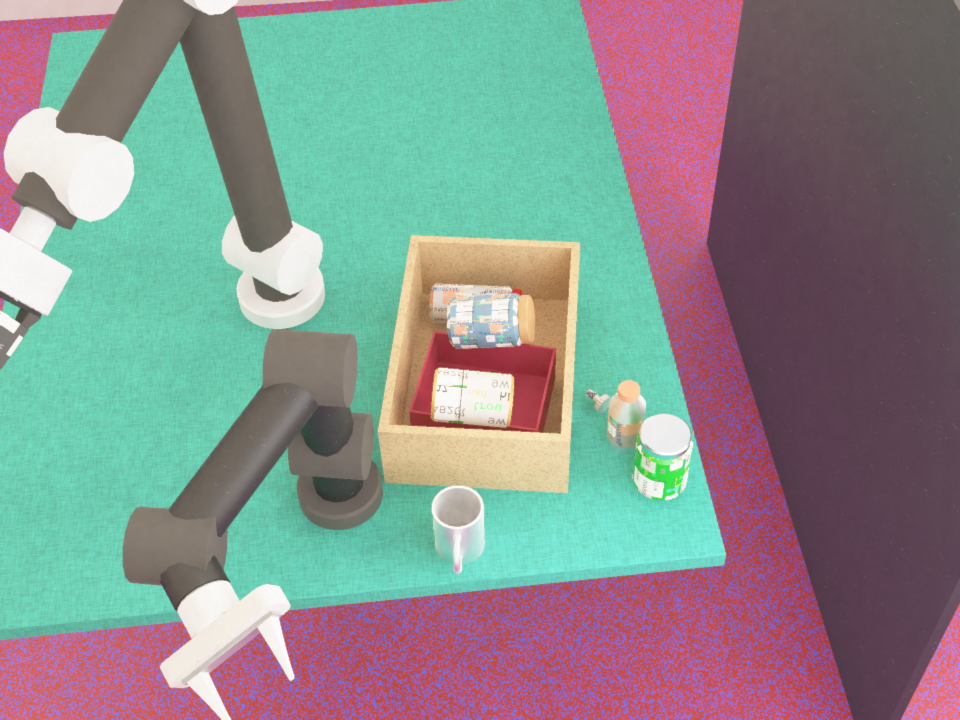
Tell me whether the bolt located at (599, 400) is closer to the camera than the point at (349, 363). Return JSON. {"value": false}
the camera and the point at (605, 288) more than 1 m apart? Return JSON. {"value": true}
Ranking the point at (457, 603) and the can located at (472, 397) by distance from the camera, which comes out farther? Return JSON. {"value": "point at (457, 603)"}
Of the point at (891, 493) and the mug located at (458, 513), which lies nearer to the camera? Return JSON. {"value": "mug located at (458, 513)"}
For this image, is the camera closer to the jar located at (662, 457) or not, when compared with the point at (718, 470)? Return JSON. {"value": true}
